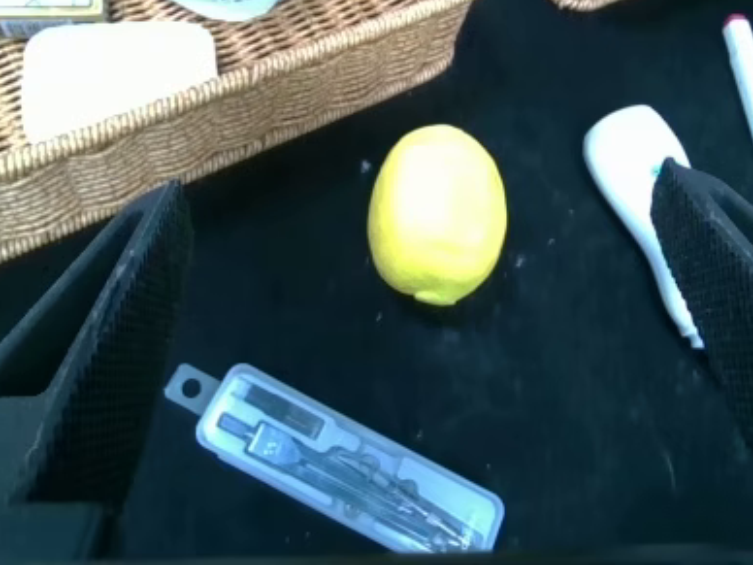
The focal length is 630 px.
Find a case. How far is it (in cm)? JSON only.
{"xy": [334, 461], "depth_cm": 25.0}
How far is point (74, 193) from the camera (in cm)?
25.6
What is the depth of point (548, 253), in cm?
32.0
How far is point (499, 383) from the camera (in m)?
0.29
